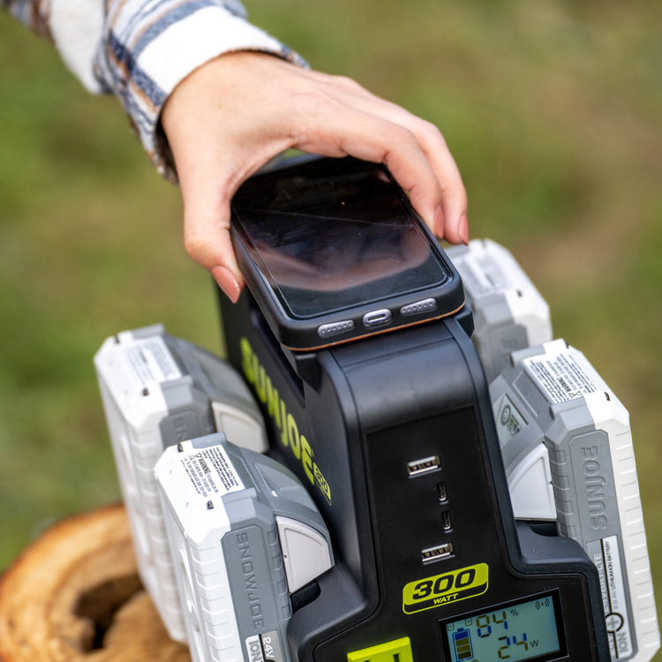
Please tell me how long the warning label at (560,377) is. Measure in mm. I'd say 30 mm.
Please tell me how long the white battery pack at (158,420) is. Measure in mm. I'd say 124 mm.
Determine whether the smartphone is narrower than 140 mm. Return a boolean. True
